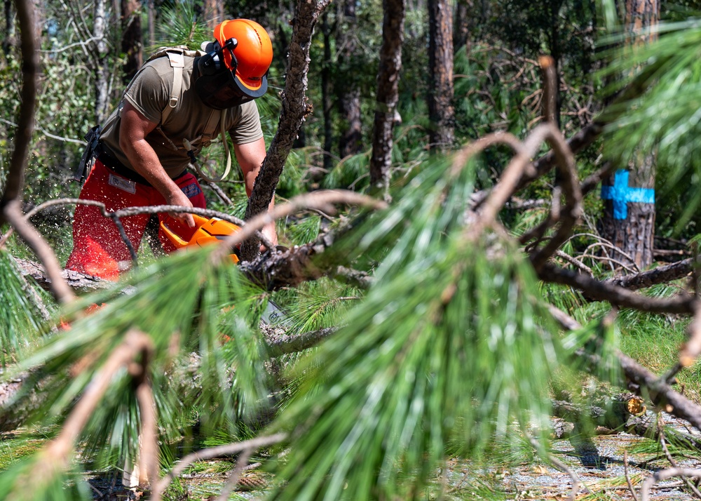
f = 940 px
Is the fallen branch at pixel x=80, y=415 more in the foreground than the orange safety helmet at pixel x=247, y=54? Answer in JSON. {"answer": true}
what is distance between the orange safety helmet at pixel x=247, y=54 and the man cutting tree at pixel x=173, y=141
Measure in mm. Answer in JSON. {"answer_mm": 456}
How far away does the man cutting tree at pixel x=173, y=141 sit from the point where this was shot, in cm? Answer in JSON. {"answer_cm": 325.0}
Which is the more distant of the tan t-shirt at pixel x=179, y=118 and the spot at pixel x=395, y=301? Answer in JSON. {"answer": "tan t-shirt at pixel x=179, y=118"}
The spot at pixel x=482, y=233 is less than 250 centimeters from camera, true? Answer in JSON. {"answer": true}
